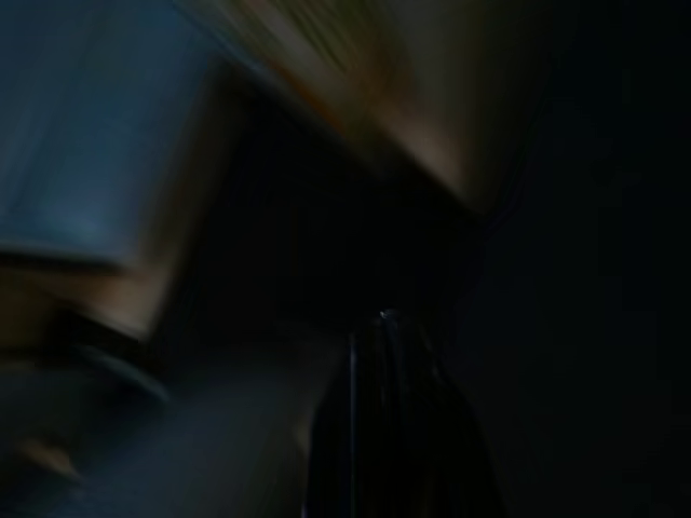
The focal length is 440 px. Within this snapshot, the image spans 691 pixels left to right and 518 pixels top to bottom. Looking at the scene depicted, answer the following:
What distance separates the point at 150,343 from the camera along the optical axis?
780 millimetres

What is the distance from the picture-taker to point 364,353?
3.29 inches

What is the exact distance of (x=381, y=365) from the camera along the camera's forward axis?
3.14 inches

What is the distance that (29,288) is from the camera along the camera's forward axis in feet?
2.81

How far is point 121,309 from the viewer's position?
0.80 m

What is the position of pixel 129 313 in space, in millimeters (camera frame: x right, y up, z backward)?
(-398, -112, -798)

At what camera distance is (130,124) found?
2.027 ft

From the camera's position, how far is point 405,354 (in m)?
0.08

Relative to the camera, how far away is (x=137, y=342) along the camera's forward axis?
0.78 m

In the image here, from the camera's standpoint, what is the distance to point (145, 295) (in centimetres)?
79.4

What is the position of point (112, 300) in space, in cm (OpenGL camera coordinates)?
(-43.5, -8.9, -81.1)
